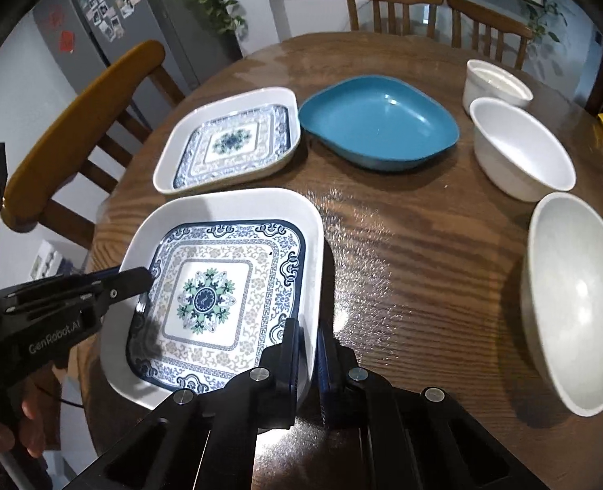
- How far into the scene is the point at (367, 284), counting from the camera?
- I'd say 14.8 centimeters.
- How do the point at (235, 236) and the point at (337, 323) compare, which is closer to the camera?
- It's the point at (337, 323).
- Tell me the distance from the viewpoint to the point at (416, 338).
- 12.7 centimeters.
